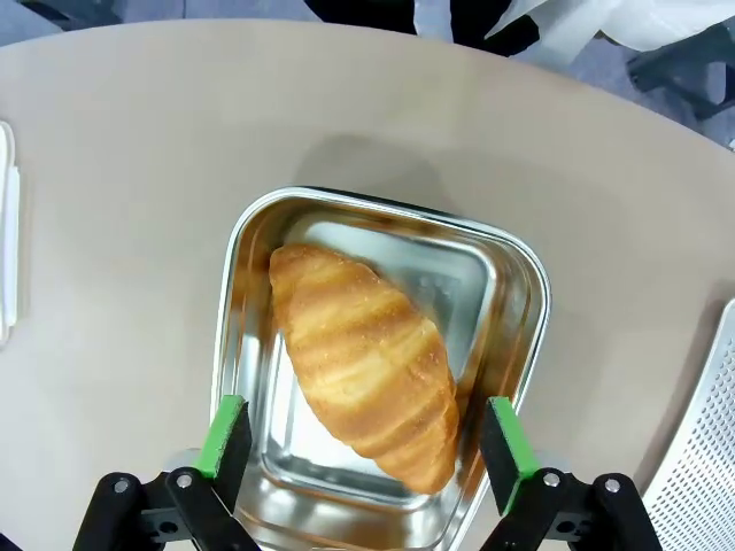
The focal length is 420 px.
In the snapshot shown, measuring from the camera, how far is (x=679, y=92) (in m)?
0.875

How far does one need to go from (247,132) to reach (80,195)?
0.123 metres

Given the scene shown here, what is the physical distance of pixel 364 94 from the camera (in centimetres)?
18.9

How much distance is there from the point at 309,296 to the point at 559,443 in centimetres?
17.0

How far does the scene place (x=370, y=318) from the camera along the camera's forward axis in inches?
6.85

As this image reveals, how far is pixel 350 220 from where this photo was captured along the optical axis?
197 mm

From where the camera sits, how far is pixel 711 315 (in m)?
0.191

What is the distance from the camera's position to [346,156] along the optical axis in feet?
0.645

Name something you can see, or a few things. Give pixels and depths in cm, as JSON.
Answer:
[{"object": "steel tin", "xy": [523, 299], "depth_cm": 16.8}, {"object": "bread", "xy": [368, 367], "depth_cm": 16.8}]

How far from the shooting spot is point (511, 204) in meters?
0.193

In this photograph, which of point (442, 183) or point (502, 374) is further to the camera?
point (442, 183)

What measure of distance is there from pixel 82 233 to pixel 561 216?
0.281 meters

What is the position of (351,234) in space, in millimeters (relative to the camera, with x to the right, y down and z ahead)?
(-8, -24, 199)

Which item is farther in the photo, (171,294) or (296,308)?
(171,294)

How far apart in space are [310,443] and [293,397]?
31 mm

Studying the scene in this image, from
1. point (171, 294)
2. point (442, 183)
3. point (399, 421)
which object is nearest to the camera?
point (399, 421)

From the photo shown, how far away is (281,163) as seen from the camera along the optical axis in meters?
0.200

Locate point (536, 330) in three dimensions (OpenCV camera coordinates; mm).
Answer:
(64, 17, 150)
